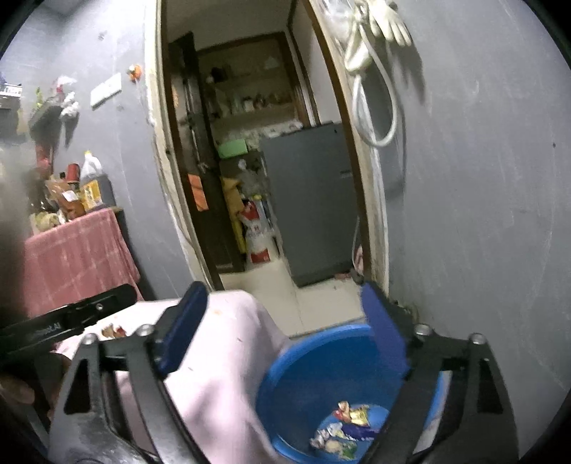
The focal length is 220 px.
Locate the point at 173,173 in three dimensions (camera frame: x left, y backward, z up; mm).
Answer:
(384, -696, 189)

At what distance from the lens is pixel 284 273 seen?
4.905ft

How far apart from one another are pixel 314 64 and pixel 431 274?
1540 mm

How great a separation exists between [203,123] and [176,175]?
0.881 metres

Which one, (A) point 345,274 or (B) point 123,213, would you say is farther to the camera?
(A) point 345,274

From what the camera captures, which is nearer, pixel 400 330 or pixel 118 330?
pixel 400 330

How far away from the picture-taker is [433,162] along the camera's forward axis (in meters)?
0.524

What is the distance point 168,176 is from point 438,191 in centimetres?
89.3

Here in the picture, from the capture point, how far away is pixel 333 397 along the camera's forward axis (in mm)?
374

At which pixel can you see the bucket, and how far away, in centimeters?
(314, 357), 35.0 centimeters

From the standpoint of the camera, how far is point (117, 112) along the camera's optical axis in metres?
0.587

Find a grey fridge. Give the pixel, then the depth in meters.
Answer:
[311,200], 1.118 meters

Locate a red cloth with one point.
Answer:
(71,257)

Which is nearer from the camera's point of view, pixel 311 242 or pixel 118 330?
pixel 118 330

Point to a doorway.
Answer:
(257, 178)

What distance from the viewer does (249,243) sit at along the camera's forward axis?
1707 millimetres

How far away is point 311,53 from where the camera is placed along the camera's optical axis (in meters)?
1.258

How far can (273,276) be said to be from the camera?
4.877ft

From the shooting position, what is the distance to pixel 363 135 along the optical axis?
585mm

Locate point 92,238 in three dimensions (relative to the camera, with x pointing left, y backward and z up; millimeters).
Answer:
(577, -486, -38)

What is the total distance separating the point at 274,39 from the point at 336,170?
5.504ft
